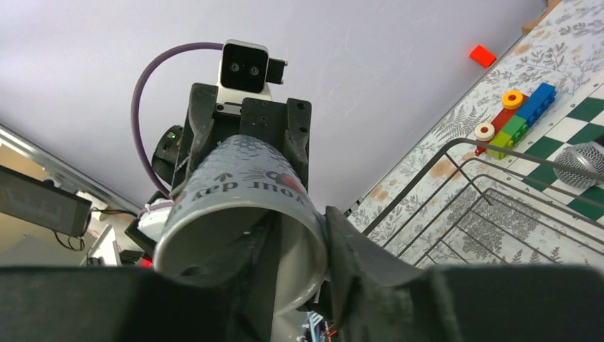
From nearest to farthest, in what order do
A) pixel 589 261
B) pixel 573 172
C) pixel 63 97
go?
pixel 589 261, pixel 573 172, pixel 63 97

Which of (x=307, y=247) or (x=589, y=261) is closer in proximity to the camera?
(x=307, y=247)

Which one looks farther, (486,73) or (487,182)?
(486,73)

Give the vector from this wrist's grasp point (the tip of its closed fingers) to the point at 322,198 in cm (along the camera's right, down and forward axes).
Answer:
(4.7, 4.5, 67.3)

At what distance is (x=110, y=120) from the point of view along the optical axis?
2.267 ft

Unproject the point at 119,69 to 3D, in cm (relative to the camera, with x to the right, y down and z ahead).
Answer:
(-39.7, -22.4, 65.2)

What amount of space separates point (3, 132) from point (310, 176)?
2.229 ft

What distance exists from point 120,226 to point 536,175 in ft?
2.821

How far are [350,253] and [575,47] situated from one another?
0.649 metres

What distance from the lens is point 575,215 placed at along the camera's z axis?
345 millimetres

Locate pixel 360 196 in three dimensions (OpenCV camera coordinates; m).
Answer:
(0.150, 0.059, 0.829)

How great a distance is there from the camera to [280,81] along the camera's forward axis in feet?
1.005

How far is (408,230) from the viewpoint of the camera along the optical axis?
1.800ft

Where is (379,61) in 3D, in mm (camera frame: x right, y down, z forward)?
(173, -261, 709)

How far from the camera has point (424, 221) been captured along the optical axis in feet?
1.741

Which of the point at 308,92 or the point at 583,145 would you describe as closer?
the point at 583,145

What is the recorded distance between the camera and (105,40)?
24.80 inches

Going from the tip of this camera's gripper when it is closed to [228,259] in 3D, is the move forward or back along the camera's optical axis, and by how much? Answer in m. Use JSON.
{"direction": "back", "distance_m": 0.067}

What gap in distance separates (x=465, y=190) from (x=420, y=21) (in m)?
0.411

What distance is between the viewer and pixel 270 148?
0.172m

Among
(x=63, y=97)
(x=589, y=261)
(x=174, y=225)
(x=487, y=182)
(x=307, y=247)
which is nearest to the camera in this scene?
(x=174, y=225)

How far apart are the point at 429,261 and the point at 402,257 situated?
0.189ft

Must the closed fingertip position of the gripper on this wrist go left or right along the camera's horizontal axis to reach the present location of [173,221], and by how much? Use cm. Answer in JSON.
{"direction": "left", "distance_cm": 4.7}

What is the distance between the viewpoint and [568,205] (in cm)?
36.1

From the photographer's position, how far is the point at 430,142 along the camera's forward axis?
2.179 feet

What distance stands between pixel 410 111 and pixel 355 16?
25.8 centimetres

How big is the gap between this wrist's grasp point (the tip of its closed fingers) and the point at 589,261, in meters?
0.346
